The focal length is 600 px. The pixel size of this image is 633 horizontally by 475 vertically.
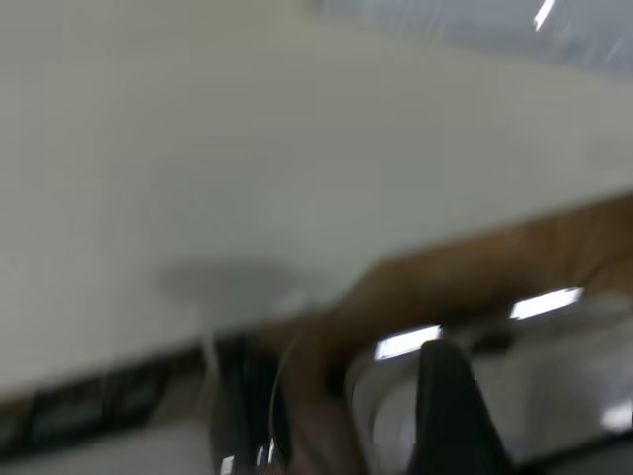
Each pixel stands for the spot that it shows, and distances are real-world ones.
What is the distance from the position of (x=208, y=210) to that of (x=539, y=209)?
0.280 m

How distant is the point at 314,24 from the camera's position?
0.508 metres

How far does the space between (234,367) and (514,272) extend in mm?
250

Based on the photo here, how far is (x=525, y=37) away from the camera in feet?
1.725

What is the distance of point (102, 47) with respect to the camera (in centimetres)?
48.8

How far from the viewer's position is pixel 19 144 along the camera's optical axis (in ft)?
1.563

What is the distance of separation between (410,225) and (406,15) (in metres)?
0.179

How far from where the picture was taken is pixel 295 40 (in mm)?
506

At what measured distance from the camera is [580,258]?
0.527 metres

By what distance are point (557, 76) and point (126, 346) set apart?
0.425m

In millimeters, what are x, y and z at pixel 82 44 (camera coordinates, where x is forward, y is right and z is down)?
(486, -191, -160)

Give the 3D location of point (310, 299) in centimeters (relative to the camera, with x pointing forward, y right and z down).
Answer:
(49.6, -1.1, 4.5)

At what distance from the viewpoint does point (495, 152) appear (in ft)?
1.706

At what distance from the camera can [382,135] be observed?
1.672 ft

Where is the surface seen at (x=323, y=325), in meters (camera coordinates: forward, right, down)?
(0.498, 0.001, 0.066)

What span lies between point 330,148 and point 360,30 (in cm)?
10.4

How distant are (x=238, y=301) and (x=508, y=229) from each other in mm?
237

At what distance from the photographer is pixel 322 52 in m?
0.508
